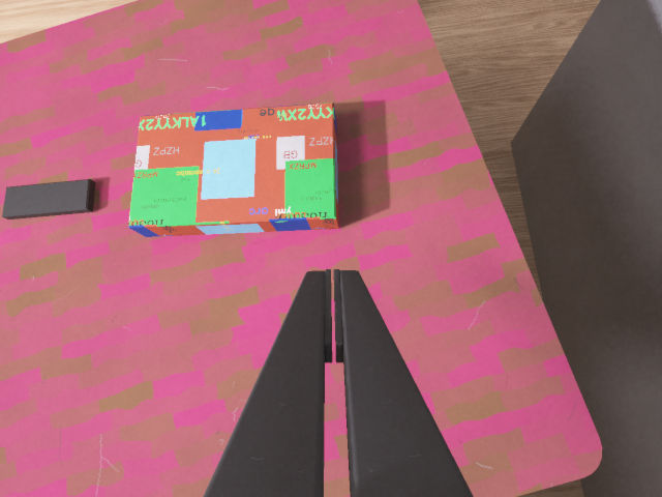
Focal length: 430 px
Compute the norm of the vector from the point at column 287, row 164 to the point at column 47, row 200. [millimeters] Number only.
144
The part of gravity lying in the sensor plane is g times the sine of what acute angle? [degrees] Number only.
15
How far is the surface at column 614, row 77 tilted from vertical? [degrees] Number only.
0
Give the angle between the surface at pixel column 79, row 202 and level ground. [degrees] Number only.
0
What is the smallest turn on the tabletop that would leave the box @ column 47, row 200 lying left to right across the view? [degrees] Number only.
3
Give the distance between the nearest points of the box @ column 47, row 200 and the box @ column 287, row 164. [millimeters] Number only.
34
